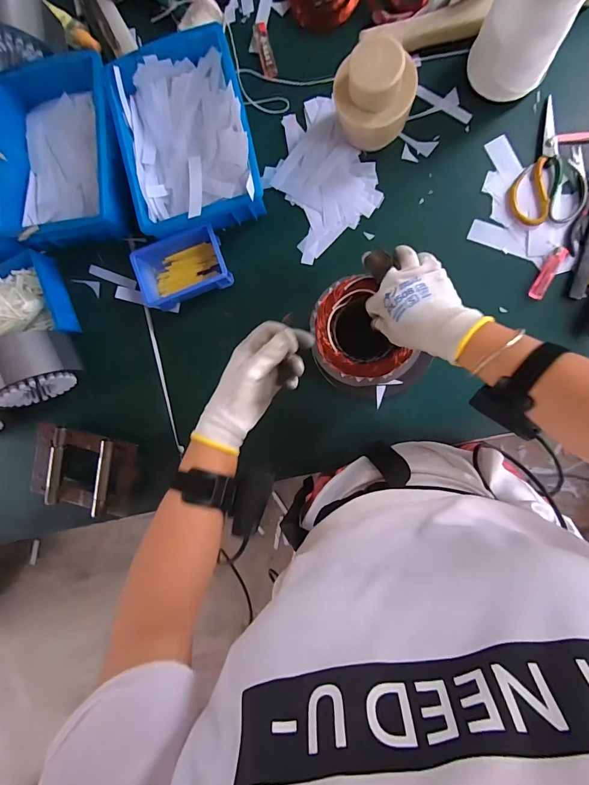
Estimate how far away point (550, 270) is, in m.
0.567
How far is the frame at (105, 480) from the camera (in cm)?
66.1
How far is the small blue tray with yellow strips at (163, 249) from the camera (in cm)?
63.4
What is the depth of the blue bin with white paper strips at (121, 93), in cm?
60.4
